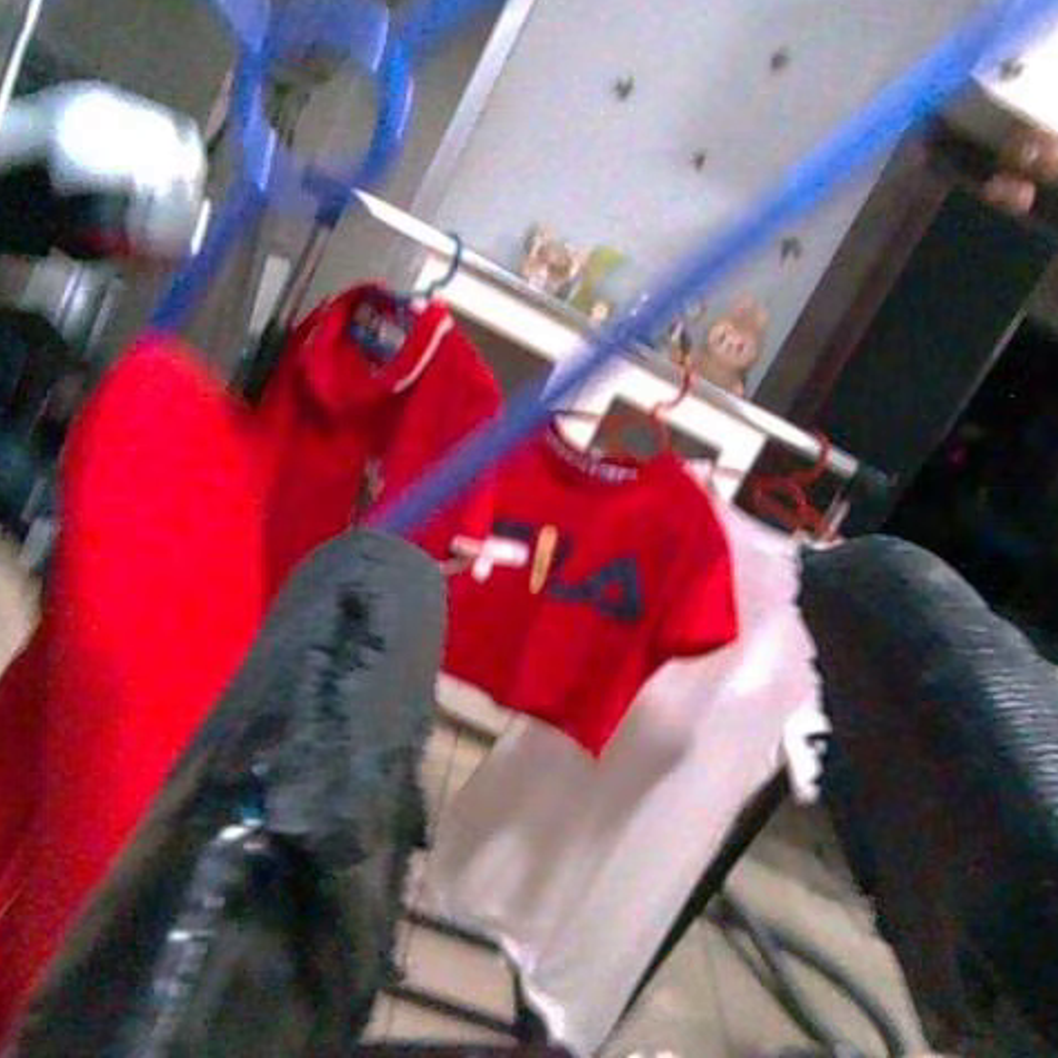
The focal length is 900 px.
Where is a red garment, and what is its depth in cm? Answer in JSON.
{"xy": [621, 590], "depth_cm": 94.6}
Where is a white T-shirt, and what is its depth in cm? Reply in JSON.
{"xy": [568, 855], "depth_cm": 110.3}
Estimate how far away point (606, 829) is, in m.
1.078
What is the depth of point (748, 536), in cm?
102.8
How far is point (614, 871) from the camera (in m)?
1.062
